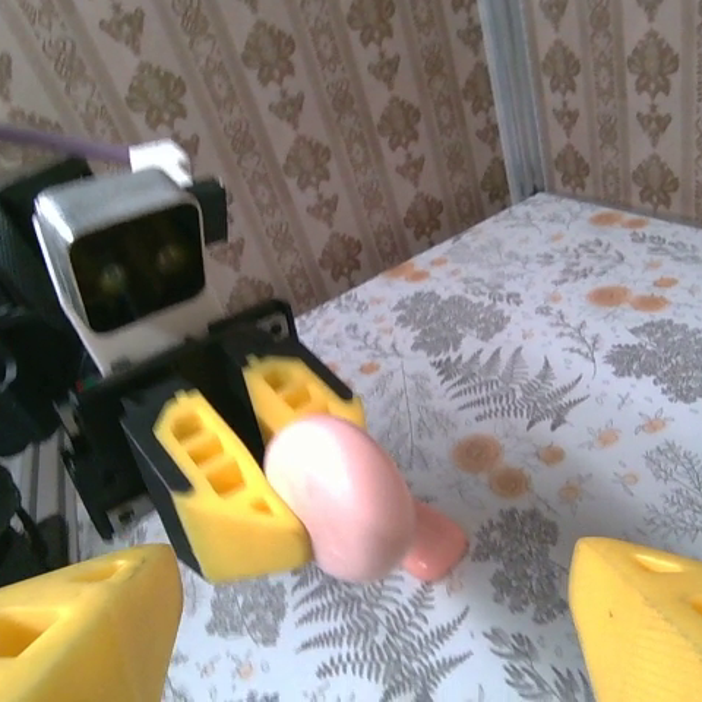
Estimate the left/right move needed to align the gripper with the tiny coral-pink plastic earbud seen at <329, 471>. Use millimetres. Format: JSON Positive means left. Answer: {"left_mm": 11}
